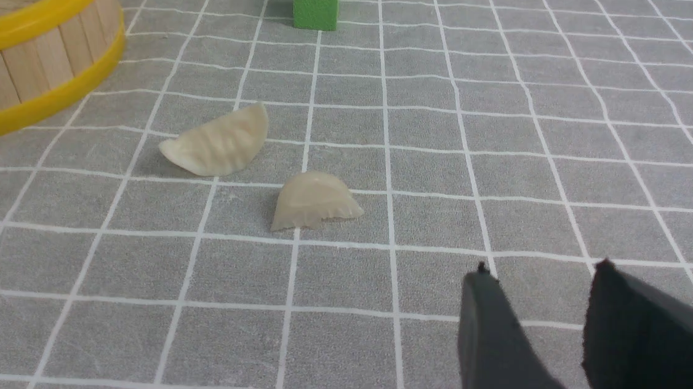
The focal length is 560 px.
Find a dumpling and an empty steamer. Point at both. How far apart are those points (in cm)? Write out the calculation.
Dumpling: at (314, 201), depth ≈ 30.2 cm
Empty steamer: at (23, 19), depth ≈ 30.8 cm
Difference across the image ≈ 18.9 cm
Depth difference = 30.8 - 30.2 = 0.6 cm
Distance = sqrt(difference across the image^2 + depth difference^2) = sqrt(18.9^2 + 0.6^2) = 18.9 cm
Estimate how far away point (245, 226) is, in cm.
28.8
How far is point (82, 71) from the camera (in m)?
0.359
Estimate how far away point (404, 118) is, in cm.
36.2
